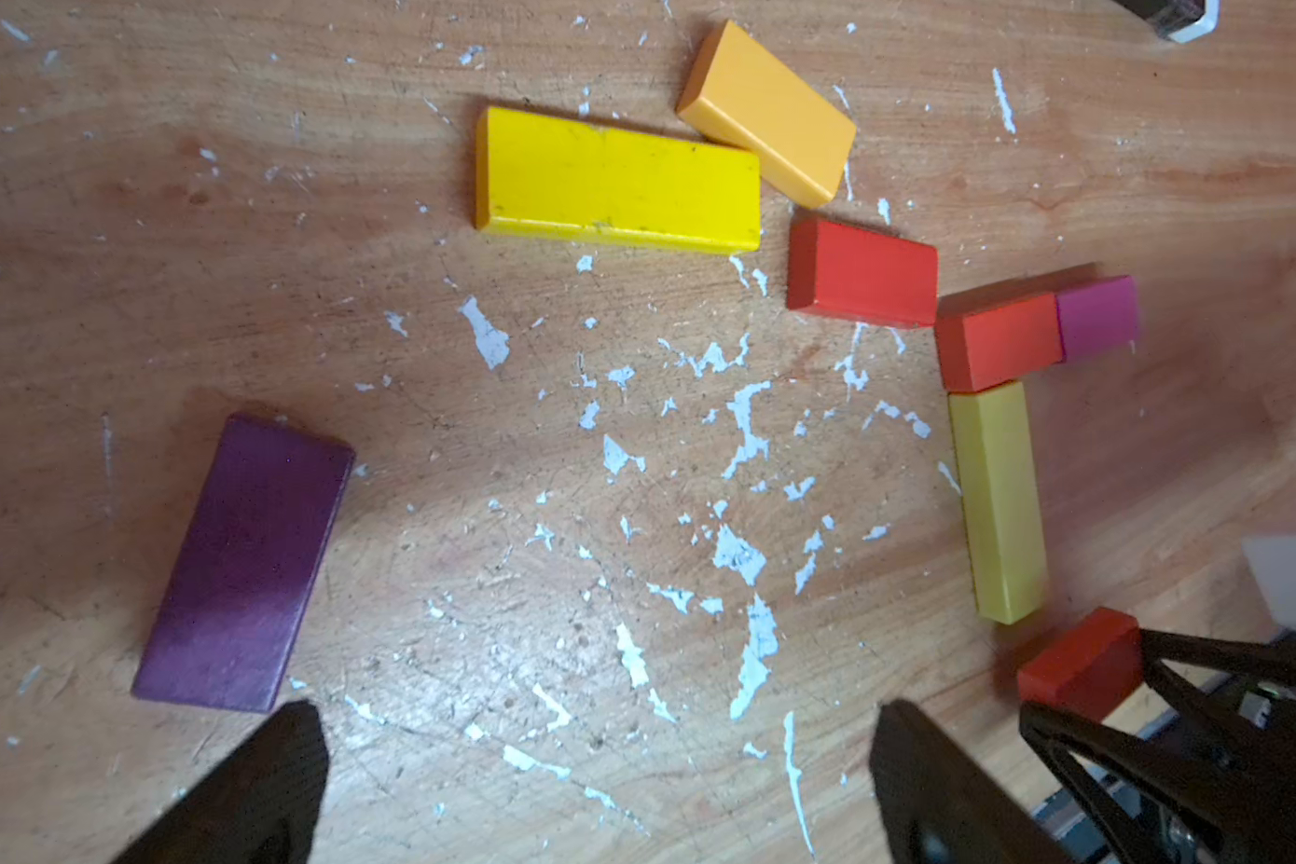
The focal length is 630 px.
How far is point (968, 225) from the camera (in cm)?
26.5
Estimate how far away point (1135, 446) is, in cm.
31.5
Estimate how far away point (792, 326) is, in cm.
22.5
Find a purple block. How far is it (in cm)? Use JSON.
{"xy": [258, 532], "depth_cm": 14.2}
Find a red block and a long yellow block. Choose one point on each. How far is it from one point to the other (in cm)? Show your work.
Red block: at (861, 276), depth ≈ 21.9 cm
Long yellow block: at (575, 179), depth ≈ 17.6 cm
Difference across the image ≈ 10.0 cm
Depth difference = 21.9 - 17.6 = 4.3 cm
Total distance = √(difference across the image² + depth difference²) = √(10.0² + 4.3²) = 10.9 cm
